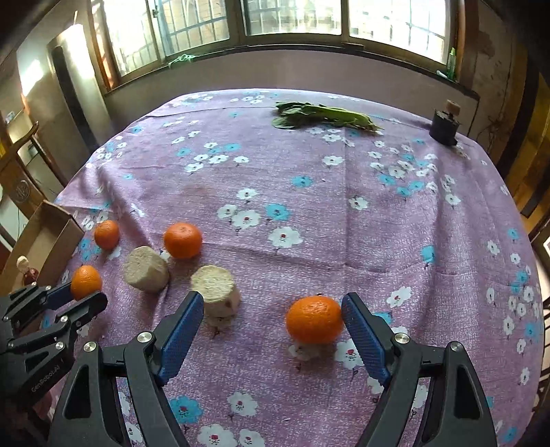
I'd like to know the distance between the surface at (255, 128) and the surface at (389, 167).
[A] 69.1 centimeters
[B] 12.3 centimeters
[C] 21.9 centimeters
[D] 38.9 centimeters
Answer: [C]
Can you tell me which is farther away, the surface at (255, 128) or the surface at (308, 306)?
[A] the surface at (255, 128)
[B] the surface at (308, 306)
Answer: [A]
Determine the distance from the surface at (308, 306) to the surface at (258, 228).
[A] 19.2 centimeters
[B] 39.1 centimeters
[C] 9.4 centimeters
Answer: [C]
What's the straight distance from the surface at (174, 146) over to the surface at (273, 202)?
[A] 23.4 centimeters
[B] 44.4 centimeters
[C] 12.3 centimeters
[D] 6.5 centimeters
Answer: [A]
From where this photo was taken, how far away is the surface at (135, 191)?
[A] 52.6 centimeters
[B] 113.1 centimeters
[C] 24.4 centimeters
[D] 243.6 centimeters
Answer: [C]
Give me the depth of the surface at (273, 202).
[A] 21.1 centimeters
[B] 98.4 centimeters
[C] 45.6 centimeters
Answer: [A]
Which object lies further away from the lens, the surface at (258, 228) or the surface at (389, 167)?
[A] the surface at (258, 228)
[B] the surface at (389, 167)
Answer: [B]
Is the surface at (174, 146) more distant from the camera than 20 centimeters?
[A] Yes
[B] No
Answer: [A]
